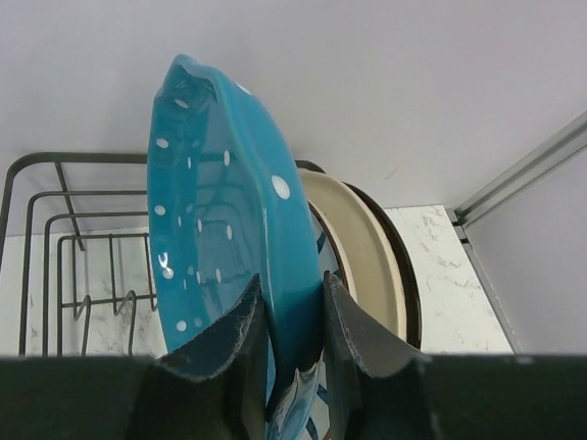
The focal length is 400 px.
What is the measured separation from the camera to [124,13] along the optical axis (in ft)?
0.701

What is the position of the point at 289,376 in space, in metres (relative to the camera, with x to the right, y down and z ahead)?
(-0.001, 0.046, 0.116)

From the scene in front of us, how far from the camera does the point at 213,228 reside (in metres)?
0.224

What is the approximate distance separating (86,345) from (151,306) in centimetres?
6.1

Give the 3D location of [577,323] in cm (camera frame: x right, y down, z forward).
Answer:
(36.7, 13.3, 50.1)

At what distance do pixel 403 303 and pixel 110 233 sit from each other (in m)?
0.288

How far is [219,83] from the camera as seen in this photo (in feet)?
0.471

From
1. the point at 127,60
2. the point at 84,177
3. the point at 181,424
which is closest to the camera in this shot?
the point at 181,424

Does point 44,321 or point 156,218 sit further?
point 44,321

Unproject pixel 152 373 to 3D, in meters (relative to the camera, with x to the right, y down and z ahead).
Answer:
(-0.012, 0.013, 0.034)

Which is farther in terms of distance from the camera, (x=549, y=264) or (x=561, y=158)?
(x=549, y=264)

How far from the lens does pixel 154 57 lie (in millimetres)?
243

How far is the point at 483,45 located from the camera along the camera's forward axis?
313mm

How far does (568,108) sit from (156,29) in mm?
445

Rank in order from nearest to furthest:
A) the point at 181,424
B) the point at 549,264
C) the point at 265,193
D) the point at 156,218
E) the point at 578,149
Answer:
the point at 181,424 < the point at 265,193 < the point at 156,218 < the point at 578,149 < the point at 549,264

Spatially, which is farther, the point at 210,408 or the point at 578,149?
the point at 578,149

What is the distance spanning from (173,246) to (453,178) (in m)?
0.398

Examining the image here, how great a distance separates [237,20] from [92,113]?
0.378 feet

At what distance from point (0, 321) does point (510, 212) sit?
2.016ft

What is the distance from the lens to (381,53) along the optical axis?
0.291m

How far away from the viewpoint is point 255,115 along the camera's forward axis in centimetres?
13.8

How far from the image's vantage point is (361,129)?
14.52 inches

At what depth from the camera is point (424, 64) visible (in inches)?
12.38
